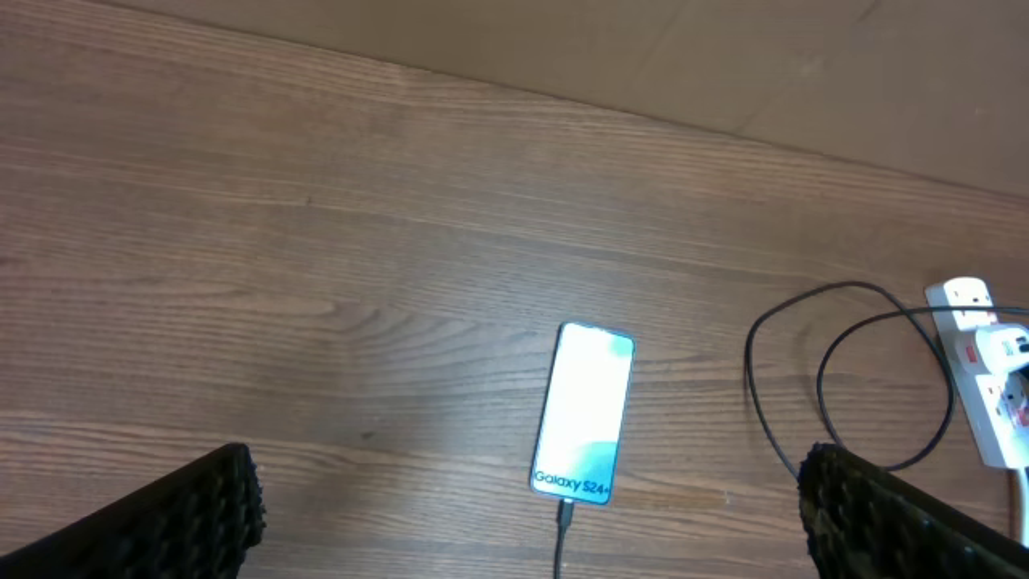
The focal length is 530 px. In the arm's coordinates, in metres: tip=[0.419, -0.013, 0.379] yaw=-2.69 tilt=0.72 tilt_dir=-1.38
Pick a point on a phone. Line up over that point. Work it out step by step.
Phone: at (587, 393)
Going straight down, the gripper lands at: (416, 428)
Gap right in the image ≈ 0.155 m
Gap up in the image ≈ 0.034 m
Image right, in the arm's axes = (cos(yaw), sin(yaw)) = (cos(-2.69), sin(-2.69)) = (-0.900, -0.436)
Image up, in the arm's axes = (-sin(yaw), cos(yaw)) = (0.436, -0.900)
Move = gap right · image right + gap up · image up = 0.155 · (-0.900, -0.436) + 0.034 · (0.436, -0.900) = (-0.125, -0.098) m
Target = tip + move = (0.419, -0.013) + (-0.125, -0.098) = (0.294, -0.111) m
Length of the move = √((-0.125)² + (-0.098)²) = 0.159 m
Lined up before moving (within 0.02 m)? 0.159 ≥ 0.02, so no
